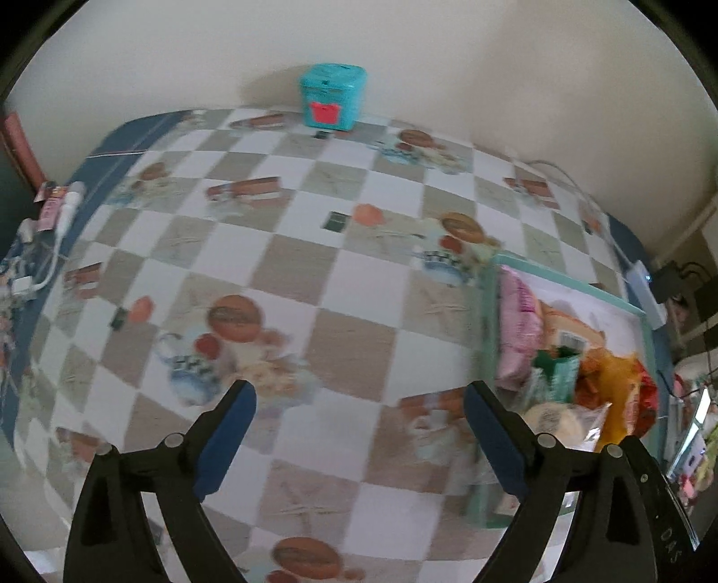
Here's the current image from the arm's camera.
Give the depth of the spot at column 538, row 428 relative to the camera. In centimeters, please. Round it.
13
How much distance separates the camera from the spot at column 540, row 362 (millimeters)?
164
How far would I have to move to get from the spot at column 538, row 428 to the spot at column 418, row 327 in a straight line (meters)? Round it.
0.13
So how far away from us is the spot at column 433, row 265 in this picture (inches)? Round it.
10
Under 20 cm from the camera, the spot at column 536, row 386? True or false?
true
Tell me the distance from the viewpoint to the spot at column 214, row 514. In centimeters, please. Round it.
14
